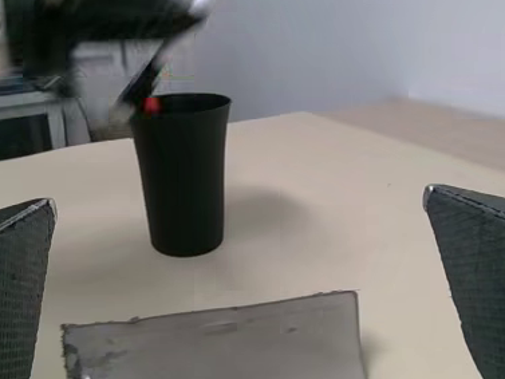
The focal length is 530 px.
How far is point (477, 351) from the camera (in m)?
0.084
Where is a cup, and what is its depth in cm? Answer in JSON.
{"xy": [192, 216], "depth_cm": 39.9}
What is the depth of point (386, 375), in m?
0.265
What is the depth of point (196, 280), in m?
0.375
